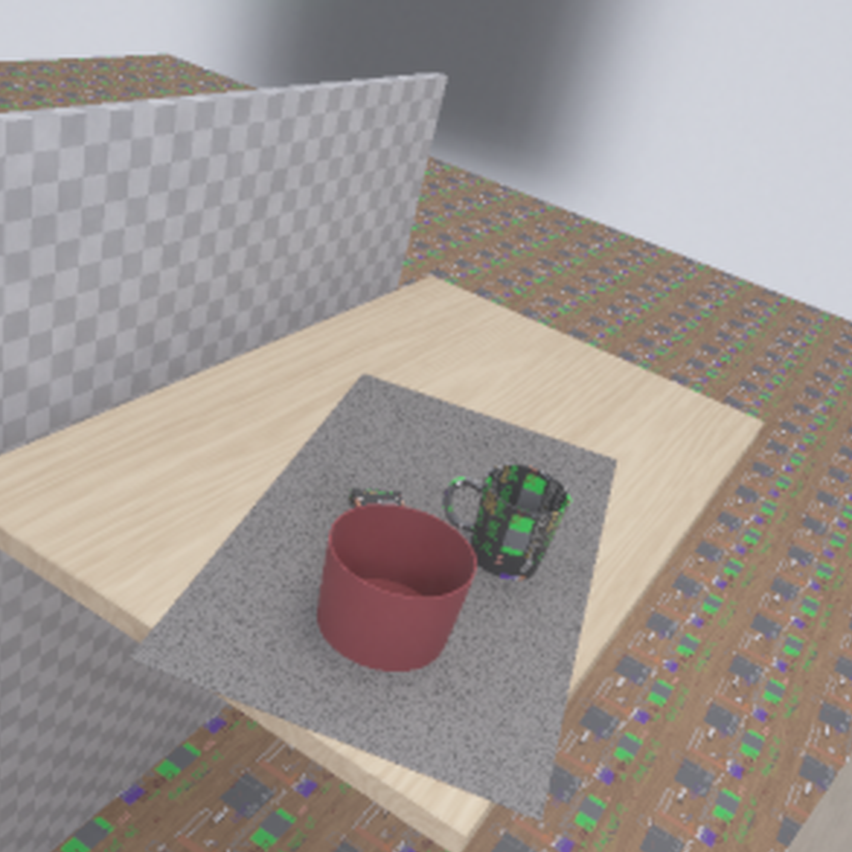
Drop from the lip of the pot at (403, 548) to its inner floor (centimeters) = 8.5 centimetres
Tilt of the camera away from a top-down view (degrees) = 62 degrees
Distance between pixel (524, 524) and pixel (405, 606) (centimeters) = 20.5 centimetres
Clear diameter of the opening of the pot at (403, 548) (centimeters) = 13.0 centimetres
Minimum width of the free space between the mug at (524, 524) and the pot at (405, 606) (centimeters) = 8.1 centimetres
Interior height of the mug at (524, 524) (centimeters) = 8.7 centimetres
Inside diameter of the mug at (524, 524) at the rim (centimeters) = 8.6 centimetres
